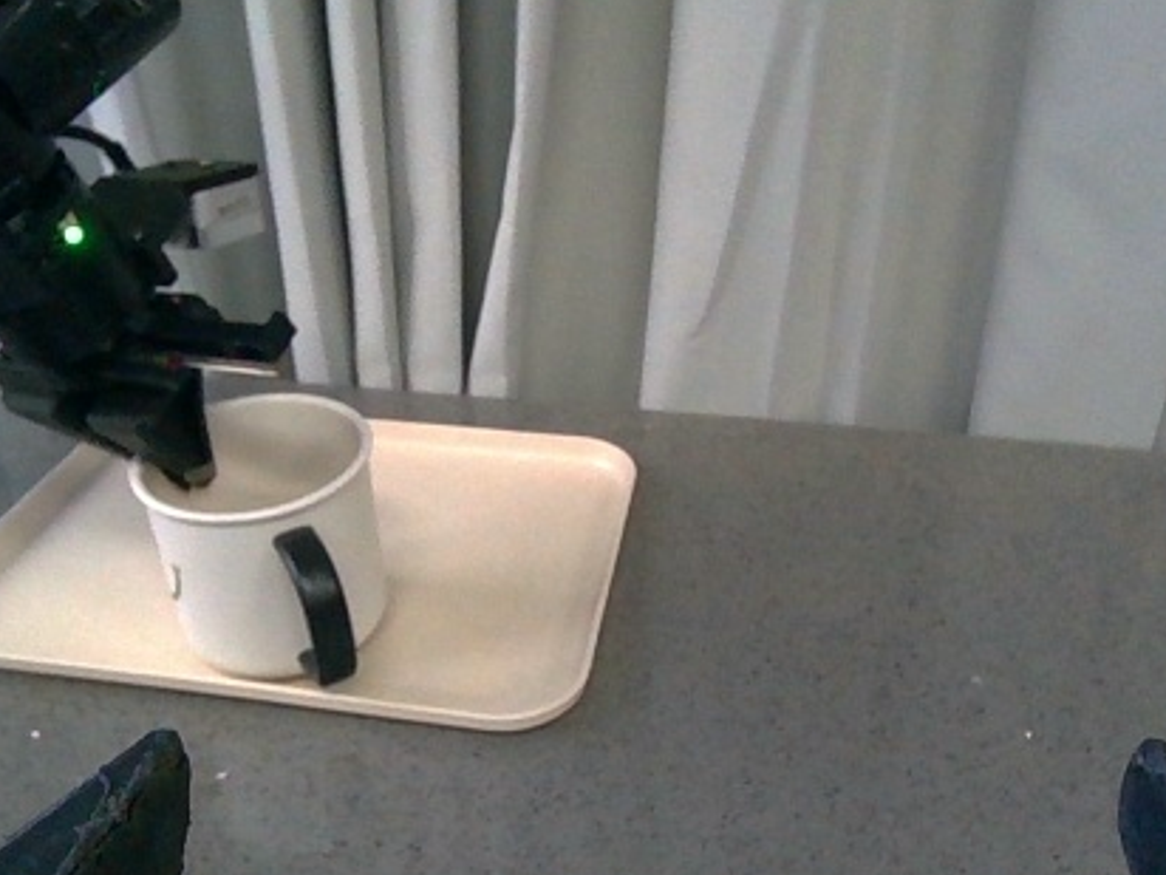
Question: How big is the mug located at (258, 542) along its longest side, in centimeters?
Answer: Approximately 12.1 centimeters

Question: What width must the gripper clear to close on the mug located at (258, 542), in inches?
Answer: Approximately 3.4 inches

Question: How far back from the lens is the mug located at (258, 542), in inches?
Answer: Approximately 16.6 inches

